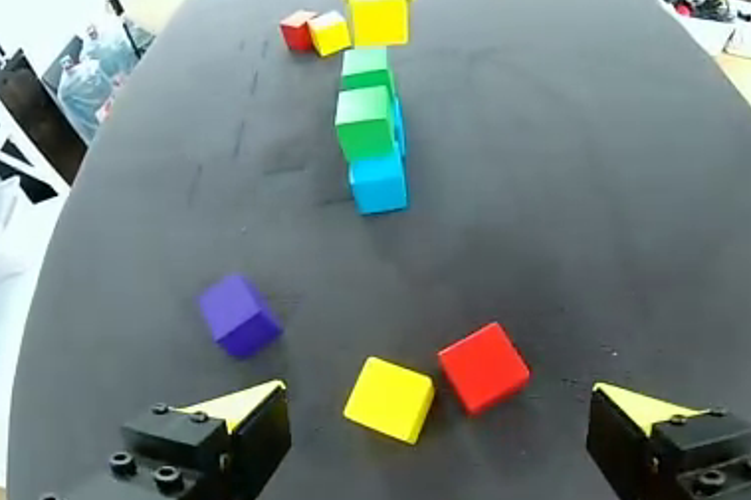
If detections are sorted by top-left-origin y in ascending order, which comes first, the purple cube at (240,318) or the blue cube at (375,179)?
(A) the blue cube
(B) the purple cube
(A)
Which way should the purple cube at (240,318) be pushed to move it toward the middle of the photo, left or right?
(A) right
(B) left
(A)
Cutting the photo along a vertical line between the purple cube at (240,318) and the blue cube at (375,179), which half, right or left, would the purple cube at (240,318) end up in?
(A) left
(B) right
(A)
